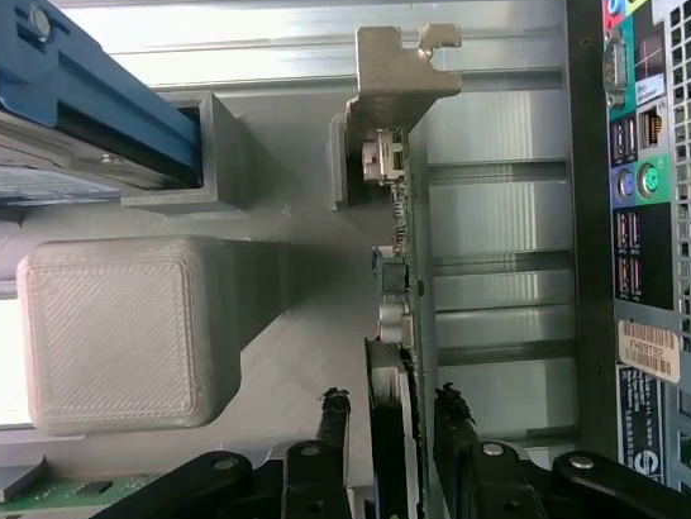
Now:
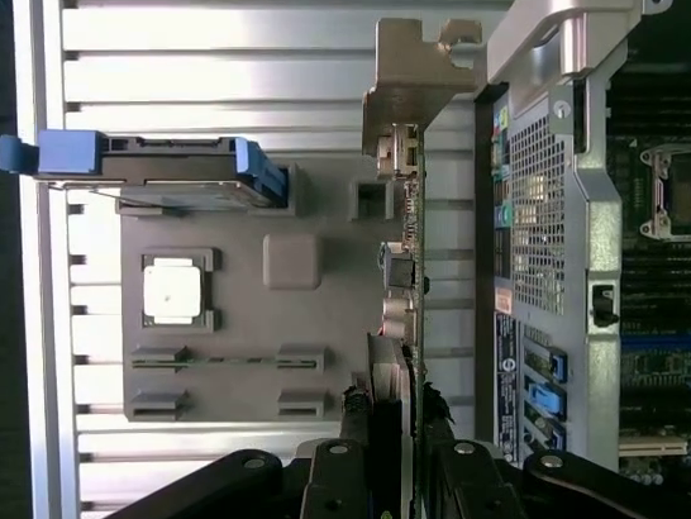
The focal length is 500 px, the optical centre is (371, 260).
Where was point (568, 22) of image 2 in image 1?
out of view
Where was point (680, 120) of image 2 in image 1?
out of view
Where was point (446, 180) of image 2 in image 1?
[505, 128]
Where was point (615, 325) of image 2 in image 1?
out of view
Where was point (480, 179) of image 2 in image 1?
[580, 118]
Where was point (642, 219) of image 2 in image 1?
out of view
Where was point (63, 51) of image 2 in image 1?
out of view
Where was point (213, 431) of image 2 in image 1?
out of view
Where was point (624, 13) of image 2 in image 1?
out of view
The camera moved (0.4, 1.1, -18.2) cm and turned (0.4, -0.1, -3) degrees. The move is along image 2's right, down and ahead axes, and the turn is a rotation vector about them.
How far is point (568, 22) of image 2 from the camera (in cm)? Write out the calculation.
Match in image 1: out of view, so can't triangulate
Depth by eye: about 23.8 cm
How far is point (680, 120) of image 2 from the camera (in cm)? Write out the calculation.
Match in image 1: out of view, so can't triangulate
Depth by eye: about 38.2 cm
